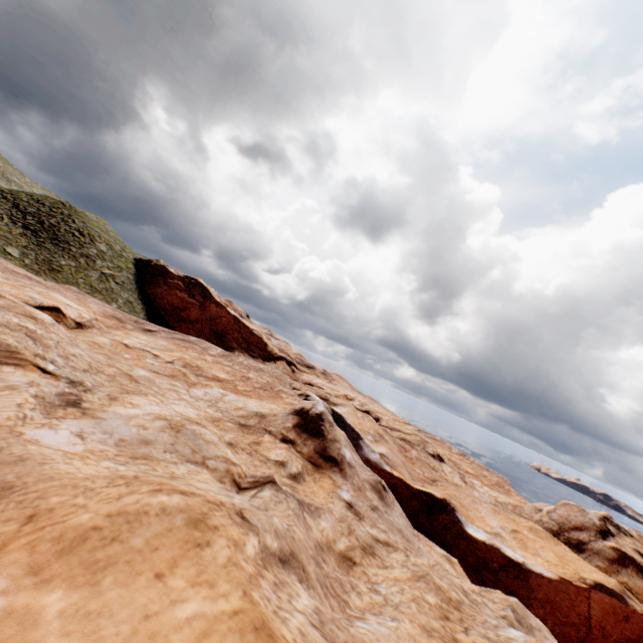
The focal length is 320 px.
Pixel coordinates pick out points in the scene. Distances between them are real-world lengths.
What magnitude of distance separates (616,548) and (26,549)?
163ft

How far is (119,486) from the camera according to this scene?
722 cm

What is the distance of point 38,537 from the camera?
545 cm

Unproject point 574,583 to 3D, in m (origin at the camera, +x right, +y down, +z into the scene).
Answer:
(16.77, 17.38, 21.34)

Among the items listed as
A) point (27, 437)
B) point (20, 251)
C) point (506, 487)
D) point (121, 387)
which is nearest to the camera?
point (27, 437)

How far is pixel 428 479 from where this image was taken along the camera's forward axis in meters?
31.8

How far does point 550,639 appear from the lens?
533 inches

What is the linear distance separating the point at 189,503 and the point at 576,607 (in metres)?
28.1

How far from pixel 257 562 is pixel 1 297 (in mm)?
16153

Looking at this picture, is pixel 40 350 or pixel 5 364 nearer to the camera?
pixel 5 364

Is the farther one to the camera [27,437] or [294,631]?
[27,437]

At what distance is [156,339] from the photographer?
29078mm

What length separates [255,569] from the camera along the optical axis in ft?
21.9

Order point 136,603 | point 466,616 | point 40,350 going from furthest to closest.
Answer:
point 40,350, point 466,616, point 136,603

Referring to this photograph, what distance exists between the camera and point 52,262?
3378 cm

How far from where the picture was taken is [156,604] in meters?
5.03

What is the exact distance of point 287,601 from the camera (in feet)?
20.9

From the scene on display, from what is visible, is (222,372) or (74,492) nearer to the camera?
(74,492)

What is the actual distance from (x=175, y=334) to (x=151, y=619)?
29.7 meters

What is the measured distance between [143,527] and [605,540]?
4930 centimetres

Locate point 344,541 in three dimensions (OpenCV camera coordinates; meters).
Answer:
(0.93, 9.04, 13.24)

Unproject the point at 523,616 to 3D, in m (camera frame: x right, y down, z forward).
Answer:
(8.85, 12.88, 14.05)

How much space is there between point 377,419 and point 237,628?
1515 inches
